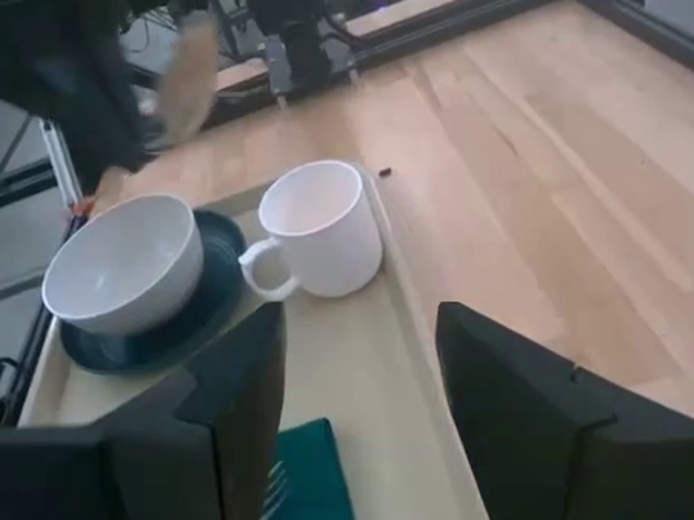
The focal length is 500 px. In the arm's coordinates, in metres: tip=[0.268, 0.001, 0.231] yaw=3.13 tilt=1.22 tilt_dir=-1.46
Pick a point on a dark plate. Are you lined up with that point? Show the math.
Dark plate: at (210, 302)
Going straight down, the gripper lands: below the picture
Offset right in the picture: about -0.185 m
Offset up in the picture: about 0.234 m
Picture right, in the arm's axes = (cos(yaw), sin(yaw)) = (cos(3.13), sin(3.13)) = (-1.000, 0.012)
Picture up, in the arm's axes = (-sin(yaw), cos(yaw)) = (-0.012, -1.000)
Move = offset right * picture right + offset up * picture up = -0.185 * (-1.000, 0.012) + 0.234 * (-0.012, -1.000) = (0.182, -0.236) m
Target = tip + move = (0.268, 0.001) + (0.182, -0.236) = (0.450, -0.235) m
Distance to move = sqrt(0.182^2 + (-0.236)^2) = 0.298 m
Lined up (within 0.02 m)? 0.298 >= 0.02, so no
